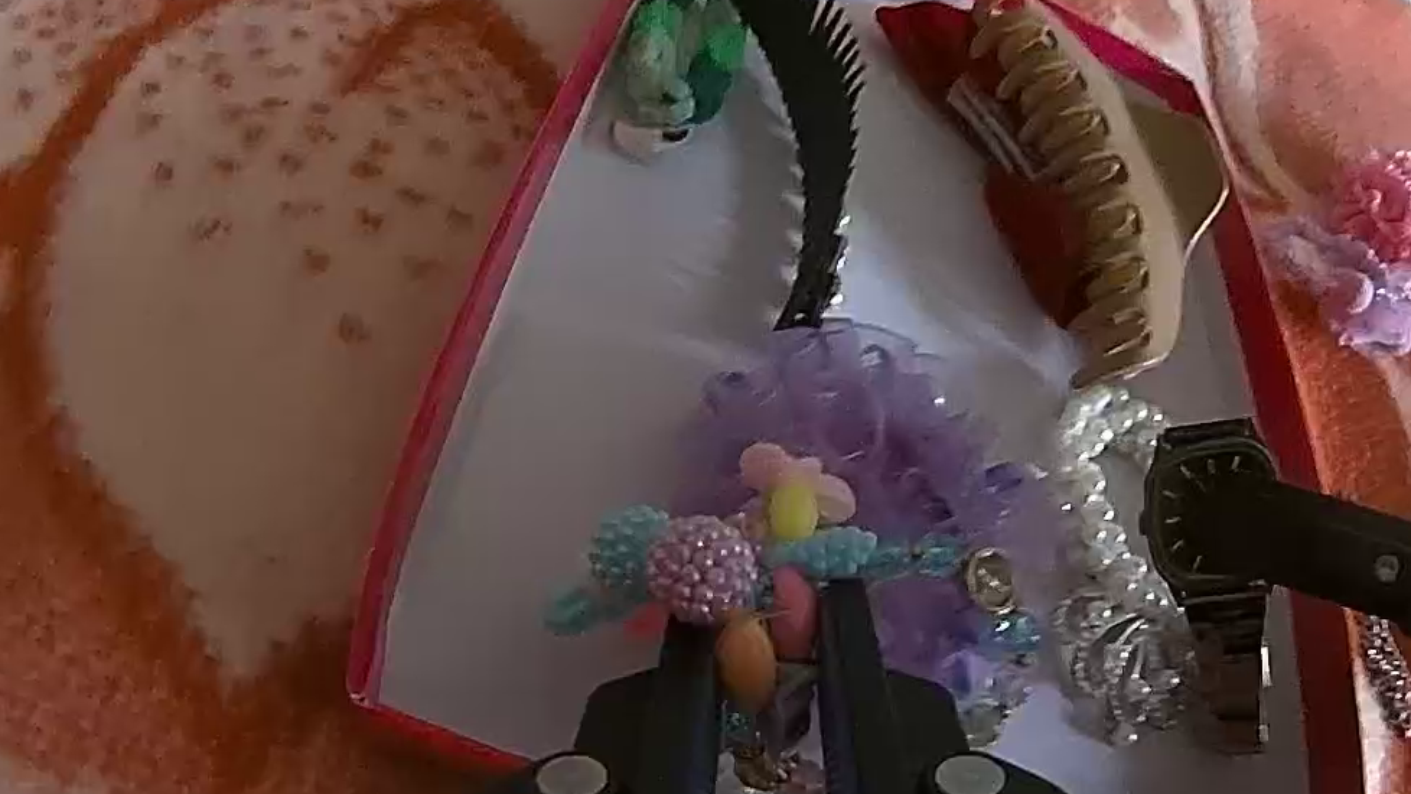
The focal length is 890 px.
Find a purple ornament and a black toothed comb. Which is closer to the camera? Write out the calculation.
Purple ornament: pixel (700, 566), depth ≈ 10.9 cm
Black toothed comb: pixel (811, 52), depth ≈ 21.9 cm
Comparison: 10.9 < 21.9
Closer: purple ornament
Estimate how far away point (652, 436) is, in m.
0.173
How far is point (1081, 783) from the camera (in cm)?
16.6
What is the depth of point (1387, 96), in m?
0.455
